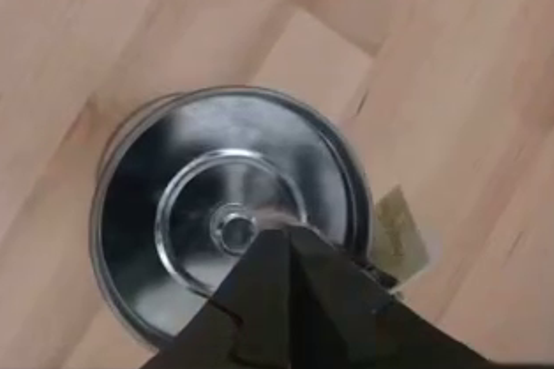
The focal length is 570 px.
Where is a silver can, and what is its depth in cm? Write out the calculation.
Pixel: (228, 161)
Endpoints: (92, 251), (345, 142)
Size in the image = √((345 − 92)² + (251 − 142)²) = 275 px
Actual size ≈ 7.2 cm
Depth = focal length × actual size ÷ size in the image = 570 × 7.2 ÷ 275 = 14.9 cm
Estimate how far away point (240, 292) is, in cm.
7.6
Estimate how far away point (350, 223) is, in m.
0.154
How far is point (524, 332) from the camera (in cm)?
27.2
